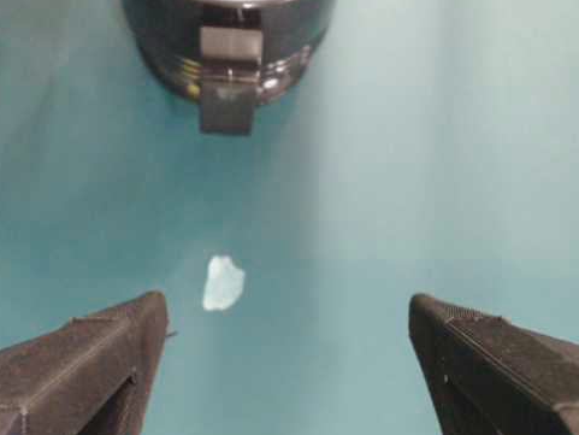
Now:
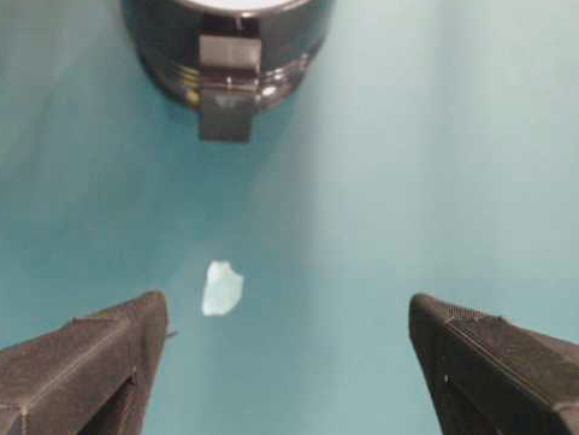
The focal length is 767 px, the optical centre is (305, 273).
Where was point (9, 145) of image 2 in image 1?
[7, 138]
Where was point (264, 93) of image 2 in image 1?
[265, 85]
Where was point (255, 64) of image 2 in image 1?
[257, 56]
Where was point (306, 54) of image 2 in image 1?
[308, 46]
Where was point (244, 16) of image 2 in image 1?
[246, 6]
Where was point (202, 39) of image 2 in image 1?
[203, 30]
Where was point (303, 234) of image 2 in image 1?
[305, 228]
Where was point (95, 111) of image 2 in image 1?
[95, 104]
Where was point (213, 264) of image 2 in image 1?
[214, 259]
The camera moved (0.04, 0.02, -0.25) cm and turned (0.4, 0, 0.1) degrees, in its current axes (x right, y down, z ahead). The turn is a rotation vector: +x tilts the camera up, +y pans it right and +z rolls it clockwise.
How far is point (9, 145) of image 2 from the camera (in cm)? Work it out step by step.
Match in image 1: (7, 138)
Lens distortion: small
With the camera's turn undone = (7, 138) rotated by (-0.4, 0, -0.1) degrees = (7, 144)
Shift in x = 7 − 9 = -2 px, too small to triangulate
Depth ≈ 26.1 cm
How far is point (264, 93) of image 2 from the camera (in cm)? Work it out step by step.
Match in image 1: (265, 85)
Lens distortion: small
With the camera's turn undone = (265, 85) rotated by (-0.4, 0, -0.1) degrees = (265, 91)
Shift in y = 91 − 93 = -2 px, too small to triangulate
Depth ≈ 26.9 cm
